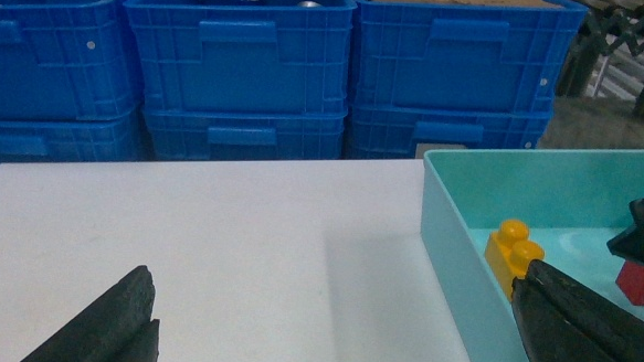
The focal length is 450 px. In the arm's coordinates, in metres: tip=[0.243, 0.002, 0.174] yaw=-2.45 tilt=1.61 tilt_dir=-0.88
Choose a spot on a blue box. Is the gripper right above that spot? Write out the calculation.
Blue box: at (456, 259)
Where the gripper would land: below the image
Offset right in the image ~ 0.121 m
Offset up in the image ~ 0.212 m
Image right, in the arm's axes = (cos(yaw), sin(yaw)) = (cos(-2.45), sin(-2.45)) = (-0.770, -0.638)
Image up, in the arm's axes = (-sin(yaw), cos(yaw)) = (0.638, -0.770)
Move = offset right * image right + offset up * image up = 0.121 * (-0.770, -0.638) + 0.212 * (0.638, -0.770) = (0.042, -0.240) m
Goal = tip + move = (0.243, 0.002) + (0.042, -0.240) = (0.285, -0.238) m
Length of the move = sqrt(0.042**2 + (-0.240)**2) = 0.244 m
Lined up (within 0.02 m)? 0.244 >= 0.02, so no
